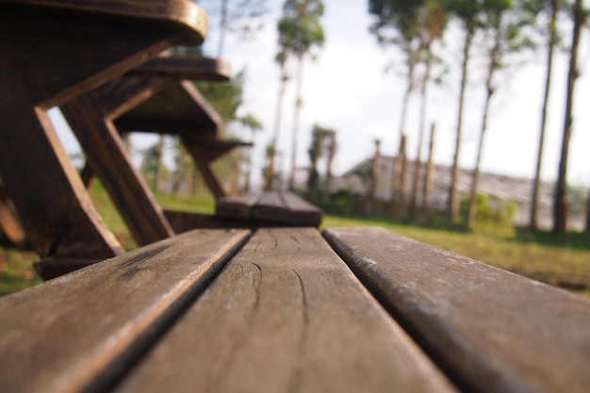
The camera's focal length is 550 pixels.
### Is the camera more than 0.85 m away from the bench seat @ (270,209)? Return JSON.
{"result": true}

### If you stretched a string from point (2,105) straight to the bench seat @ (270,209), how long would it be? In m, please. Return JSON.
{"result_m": 0.87}

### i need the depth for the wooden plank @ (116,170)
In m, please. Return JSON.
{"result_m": 1.83}

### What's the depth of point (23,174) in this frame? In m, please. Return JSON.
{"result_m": 1.63}

